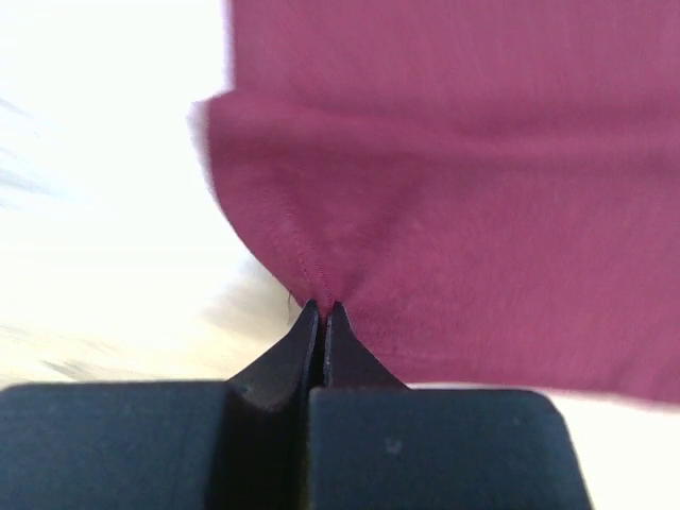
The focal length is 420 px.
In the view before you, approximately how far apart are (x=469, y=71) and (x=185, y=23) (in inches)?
3.76

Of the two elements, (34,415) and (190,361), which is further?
(190,361)

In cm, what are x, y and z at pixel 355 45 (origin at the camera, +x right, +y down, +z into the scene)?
(0.4, -7.2, 13.8)

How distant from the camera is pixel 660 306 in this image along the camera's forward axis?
0.587 ft

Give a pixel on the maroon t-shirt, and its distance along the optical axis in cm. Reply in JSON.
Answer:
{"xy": [457, 191], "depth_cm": 15.8}

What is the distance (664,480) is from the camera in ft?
0.688

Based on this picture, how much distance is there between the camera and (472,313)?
17.4 cm

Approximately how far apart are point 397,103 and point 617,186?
0.309 ft

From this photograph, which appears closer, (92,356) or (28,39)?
(28,39)

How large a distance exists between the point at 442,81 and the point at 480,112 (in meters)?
0.018

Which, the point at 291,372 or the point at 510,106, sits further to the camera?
the point at 510,106

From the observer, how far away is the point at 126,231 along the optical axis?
15.0 centimetres

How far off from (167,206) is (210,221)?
0.052ft

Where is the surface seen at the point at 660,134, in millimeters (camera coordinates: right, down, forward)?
(120, -48, 156)

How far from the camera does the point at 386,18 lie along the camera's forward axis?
0.137 metres

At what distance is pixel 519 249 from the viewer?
16.7cm

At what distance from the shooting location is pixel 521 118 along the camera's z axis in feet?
0.495

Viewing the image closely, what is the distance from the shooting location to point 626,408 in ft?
0.637
